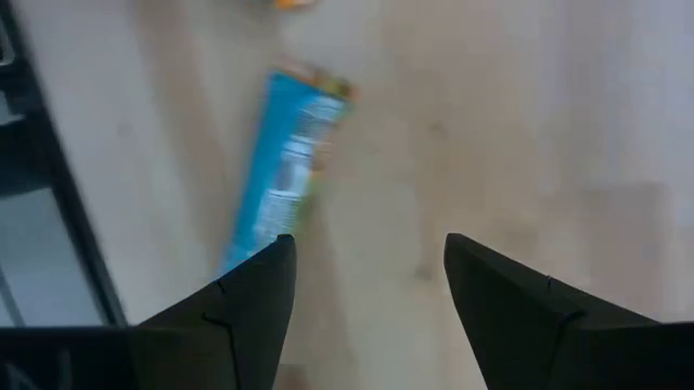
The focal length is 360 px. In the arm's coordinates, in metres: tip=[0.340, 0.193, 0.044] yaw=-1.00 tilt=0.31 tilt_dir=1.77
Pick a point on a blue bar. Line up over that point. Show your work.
Blue bar: at (284, 163)
Where the gripper would land: (402, 207)
Error right in the picture: about -0.043 m
Error up in the picture: about 0.023 m
Picture right, in the arm's axes = (cos(yaw), sin(yaw)) = (cos(-1.00), sin(-1.00)) = (0.540, -0.841)
Picture up, in the arm's axes = (-sin(yaw), cos(yaw)) = (0.841, 0.540)
Move = error right * picture right + error up * picture up = -0.043 * (0.540, -0.841) + 0.023 * (0.841, 0.540) = (-0.004, 0.049) m
Goal = tip + move = (0.340, 0.193) + (-0.004, 0.049) = (0.336, 0.242) m
Length of the move = sqrt((-0.004)^2 + 0.049^2) = 0.049 m
Lined up already (within 0.02 m)? 0.049 >= 0.02, so no
